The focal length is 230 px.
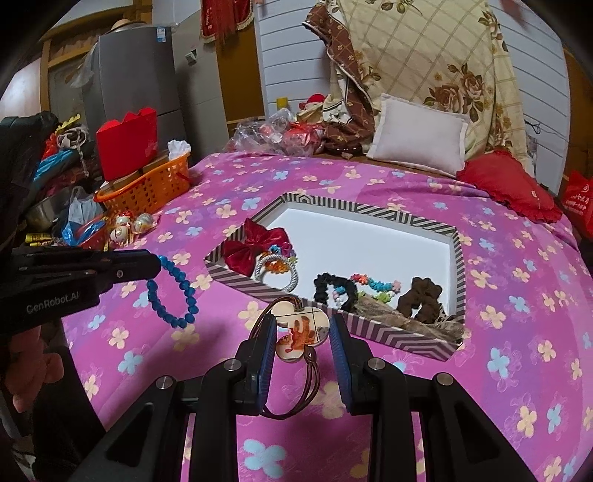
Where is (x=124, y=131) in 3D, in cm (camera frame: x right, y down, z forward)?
(-44.9, -34.3, 38.7)

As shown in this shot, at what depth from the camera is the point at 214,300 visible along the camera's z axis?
289 millimetres

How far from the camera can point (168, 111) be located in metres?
1.03

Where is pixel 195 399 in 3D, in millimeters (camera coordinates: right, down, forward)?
(-36, 48, 64)

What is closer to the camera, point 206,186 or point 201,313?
point 201,313

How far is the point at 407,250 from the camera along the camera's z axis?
32.7 cm

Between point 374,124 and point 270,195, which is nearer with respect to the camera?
point 270,195

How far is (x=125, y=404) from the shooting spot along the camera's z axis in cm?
16.9

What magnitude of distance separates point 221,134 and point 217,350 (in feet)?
5.34

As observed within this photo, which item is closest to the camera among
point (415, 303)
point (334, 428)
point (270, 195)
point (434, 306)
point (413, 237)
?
point (334, 428)

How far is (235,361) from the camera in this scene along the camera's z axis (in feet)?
0.26

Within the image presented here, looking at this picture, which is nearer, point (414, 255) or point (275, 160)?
point (414, 255)

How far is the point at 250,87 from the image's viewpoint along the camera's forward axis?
1.07m

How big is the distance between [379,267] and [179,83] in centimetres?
201.4

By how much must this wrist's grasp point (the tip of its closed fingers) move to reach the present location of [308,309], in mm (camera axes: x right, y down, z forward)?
(5, -10, 1)

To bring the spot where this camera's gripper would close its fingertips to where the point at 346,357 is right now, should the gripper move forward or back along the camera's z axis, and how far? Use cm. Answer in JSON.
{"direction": "back", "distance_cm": 4.4}

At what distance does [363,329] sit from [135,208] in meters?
0.61

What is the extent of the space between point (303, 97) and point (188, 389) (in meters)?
1.35

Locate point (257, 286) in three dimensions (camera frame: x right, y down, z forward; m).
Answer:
(-0.047, 0.026, 0.263)

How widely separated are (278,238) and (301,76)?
44.78 inches

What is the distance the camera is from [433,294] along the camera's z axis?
0.23m

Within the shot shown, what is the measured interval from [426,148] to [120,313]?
103.5cm

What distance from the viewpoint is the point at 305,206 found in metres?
0.43

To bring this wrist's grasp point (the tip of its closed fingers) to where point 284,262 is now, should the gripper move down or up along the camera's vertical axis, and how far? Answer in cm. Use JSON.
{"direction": "up", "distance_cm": 3.8}

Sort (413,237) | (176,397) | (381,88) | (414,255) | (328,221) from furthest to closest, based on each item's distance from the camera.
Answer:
(381,88) > (328,221) > (413,237) > (414,255) > (176,397)

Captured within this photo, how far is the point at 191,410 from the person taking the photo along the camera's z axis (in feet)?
0.21

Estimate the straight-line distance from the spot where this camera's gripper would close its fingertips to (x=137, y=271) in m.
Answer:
0.12
